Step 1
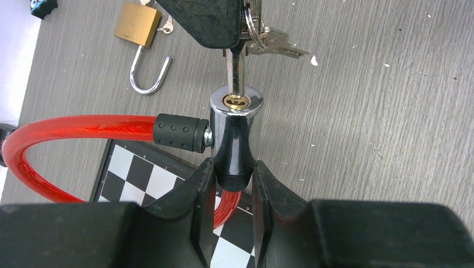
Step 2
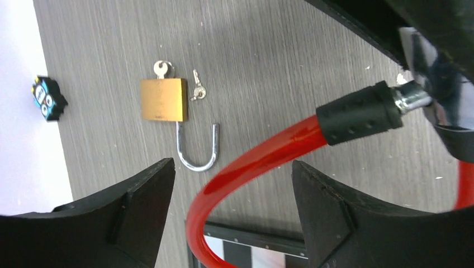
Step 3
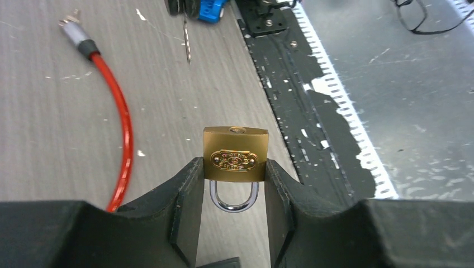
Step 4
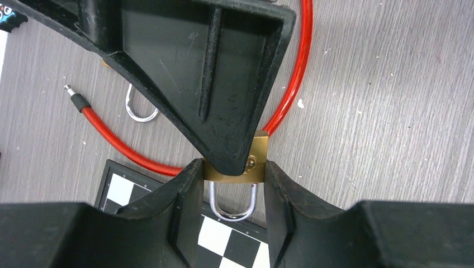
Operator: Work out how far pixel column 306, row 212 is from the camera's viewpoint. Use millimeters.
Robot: 68
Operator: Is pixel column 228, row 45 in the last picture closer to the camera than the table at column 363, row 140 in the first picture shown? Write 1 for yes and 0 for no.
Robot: 1
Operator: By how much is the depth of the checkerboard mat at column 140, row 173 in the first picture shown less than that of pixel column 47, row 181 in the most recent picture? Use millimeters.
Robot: 97
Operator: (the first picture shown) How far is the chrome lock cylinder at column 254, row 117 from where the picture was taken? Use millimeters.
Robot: 102
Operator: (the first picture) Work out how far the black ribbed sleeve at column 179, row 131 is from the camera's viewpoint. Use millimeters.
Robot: 117
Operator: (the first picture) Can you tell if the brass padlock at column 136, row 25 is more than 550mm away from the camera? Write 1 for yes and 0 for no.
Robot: 0
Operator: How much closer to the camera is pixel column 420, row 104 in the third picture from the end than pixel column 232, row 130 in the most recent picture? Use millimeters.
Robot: 35
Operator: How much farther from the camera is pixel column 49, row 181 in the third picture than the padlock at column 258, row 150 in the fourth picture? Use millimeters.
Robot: 150
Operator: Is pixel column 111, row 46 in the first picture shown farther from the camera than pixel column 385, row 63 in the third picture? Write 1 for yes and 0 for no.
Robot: 0
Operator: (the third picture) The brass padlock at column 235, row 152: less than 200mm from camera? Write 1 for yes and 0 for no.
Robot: 1
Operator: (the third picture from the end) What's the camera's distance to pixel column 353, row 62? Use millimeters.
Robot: 207
